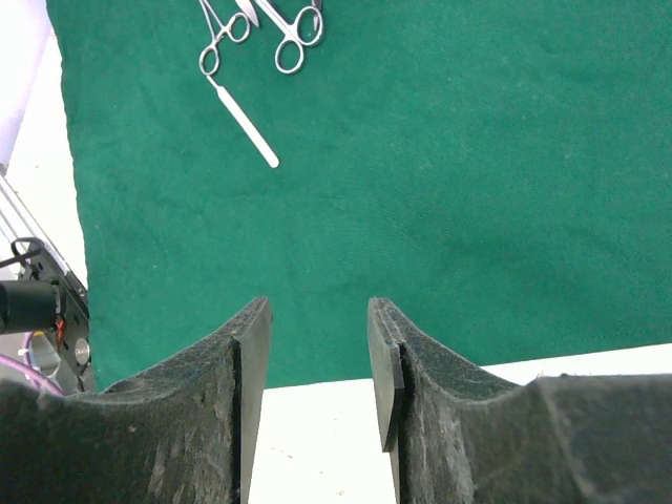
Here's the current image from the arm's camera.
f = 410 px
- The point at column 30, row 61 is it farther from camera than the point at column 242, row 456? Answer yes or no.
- Yes
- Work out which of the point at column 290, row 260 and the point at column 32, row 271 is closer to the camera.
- The closer one is the point at column 290, row 260.
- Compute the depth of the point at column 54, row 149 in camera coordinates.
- Approximately 21.2 in.
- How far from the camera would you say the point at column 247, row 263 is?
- Approximately 13.8 in.
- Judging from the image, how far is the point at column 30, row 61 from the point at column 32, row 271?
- Straight line: 12.0 in.
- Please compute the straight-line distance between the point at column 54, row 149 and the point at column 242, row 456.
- Roughly 23.5 in.
